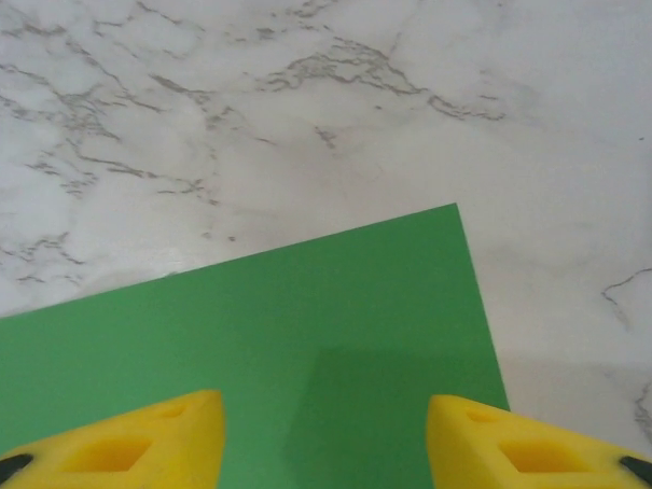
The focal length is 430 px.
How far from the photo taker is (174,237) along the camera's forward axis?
12.6 centimetres

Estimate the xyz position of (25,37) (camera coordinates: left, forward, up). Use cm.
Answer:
(9.9, 13.8, 6.8)

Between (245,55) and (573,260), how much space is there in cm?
10.6

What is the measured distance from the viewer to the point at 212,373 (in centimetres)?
12.1

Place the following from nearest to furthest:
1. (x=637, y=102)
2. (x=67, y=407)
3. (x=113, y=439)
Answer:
(x=113, y=439) → (x=637, y=102) → (x=67, y=407)

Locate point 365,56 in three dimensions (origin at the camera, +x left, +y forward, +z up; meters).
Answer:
(-0.011, 0.117, 0.052)

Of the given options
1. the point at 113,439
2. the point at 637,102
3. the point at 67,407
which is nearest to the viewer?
the point at 113,439

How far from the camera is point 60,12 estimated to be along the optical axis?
136 millimetres

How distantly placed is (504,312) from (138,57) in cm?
13.0

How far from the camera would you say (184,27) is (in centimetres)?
12.8

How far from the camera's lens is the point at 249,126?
123 millimetres

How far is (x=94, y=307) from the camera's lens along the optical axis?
0.424ft

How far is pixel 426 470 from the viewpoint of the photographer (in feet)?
0.356

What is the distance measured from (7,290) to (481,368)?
0.148m

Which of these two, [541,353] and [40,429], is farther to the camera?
[40,429]

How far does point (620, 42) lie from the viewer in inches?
4.16

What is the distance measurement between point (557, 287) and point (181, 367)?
105 mm

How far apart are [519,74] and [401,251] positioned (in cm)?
5.5

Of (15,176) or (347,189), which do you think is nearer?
(347,189)

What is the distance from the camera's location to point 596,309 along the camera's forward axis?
0.342ft

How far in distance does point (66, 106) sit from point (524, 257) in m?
0.144

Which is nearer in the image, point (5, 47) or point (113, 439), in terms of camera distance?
point (113, 439)

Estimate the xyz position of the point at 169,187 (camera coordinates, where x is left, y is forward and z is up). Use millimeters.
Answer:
(47, 127, 17)
